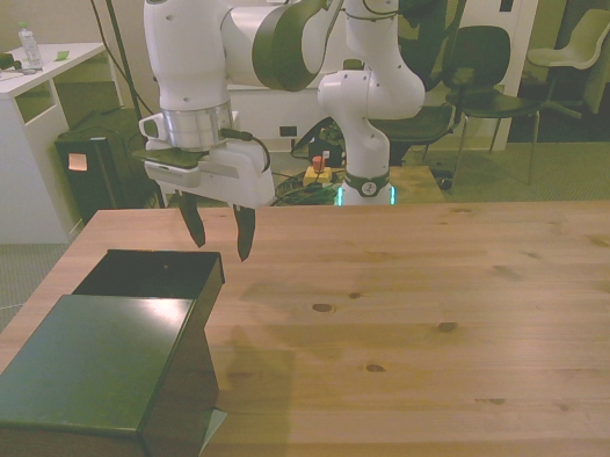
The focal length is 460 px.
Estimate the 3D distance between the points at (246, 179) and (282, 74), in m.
0.130
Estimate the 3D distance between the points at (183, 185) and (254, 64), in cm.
19.1
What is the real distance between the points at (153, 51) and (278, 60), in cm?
14.0
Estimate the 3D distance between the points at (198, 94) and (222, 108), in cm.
3.3
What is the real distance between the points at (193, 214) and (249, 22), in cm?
27.3
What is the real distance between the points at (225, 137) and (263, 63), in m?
0.099
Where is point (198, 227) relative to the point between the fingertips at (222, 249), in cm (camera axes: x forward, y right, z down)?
0.5, -3.6, -3.3
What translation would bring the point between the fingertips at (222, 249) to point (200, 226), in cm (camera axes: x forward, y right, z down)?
0.7, -3.4, -3.5
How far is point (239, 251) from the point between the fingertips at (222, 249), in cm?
5.1
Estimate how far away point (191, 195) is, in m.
0.658
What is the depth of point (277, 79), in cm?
54.1
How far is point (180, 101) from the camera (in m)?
0.529
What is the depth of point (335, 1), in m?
0.599
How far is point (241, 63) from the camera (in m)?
0.555
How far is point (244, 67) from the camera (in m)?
0.558
